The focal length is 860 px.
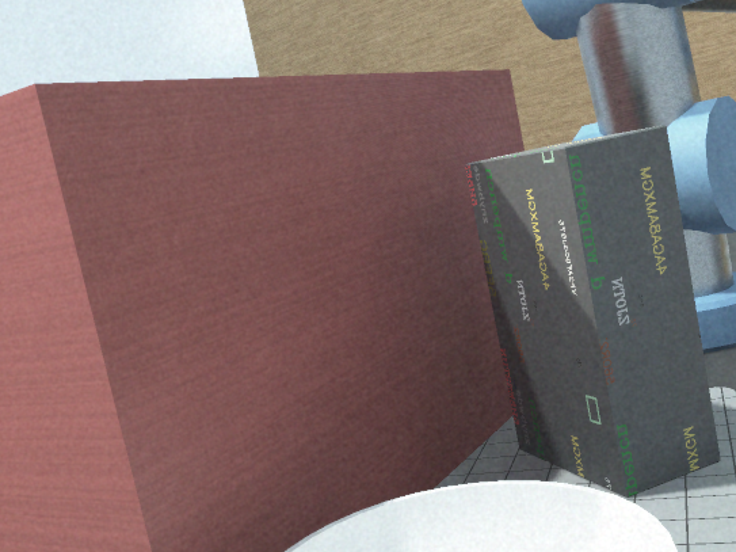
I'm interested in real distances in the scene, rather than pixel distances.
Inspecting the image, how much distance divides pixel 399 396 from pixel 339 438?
0.184 ft

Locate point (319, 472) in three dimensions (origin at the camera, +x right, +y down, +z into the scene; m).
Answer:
(-0.021, 0.086, 0.377)

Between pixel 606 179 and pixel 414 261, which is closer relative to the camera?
pixel 606 179

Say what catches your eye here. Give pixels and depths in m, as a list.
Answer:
- box (597, 308): 0.387 m

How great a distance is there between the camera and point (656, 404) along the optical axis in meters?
0.400

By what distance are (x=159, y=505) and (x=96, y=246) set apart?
0.302 feet

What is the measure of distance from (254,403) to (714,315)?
0.380 meters

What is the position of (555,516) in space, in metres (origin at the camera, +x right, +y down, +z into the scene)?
(0.068, 0.088, 0.314)

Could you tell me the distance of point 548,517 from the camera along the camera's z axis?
316 millimetres

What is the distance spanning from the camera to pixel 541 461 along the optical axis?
46.3 cm

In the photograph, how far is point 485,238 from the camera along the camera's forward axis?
1.524 ft

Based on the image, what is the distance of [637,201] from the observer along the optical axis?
39.2 centimetres

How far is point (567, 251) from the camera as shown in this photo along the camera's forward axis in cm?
39.5

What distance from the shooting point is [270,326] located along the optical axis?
360 mm

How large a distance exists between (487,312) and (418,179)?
105 millimetres

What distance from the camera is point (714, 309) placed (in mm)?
595

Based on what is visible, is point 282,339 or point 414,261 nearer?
point 282,339
